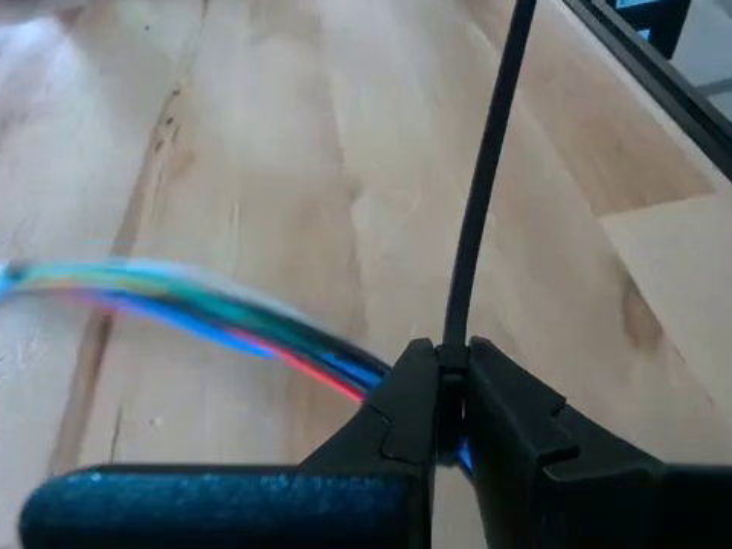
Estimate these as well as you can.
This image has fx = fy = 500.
Question: How far from the spot at (571, 270) is the spot at (491, 452)? (Unit: cm)
Answer: 10.3

Question: Depth estimate for the spot at (436, 125), please. (Unit: cm)
Answer: 21.8

Question: Which sits in front relative to the camera, the spot at (439, 218) or the spot at (622, 433)?
Answer: spot at (622, 433)

Question: The spot at (327, 98) is how far from the camera? (Unit: cm)
Answer: 24.5

Question: what depth is the spot at (571, 270) at
(Unit: cm)
Answer: 15.9

Question: Need depth of the spot at (491, 452) from the camera. (Unit: cm)
Answer: 7.3

Question: Check: the spot at (697, 421) nearer than 30 cm to camera?
Answer: Yep

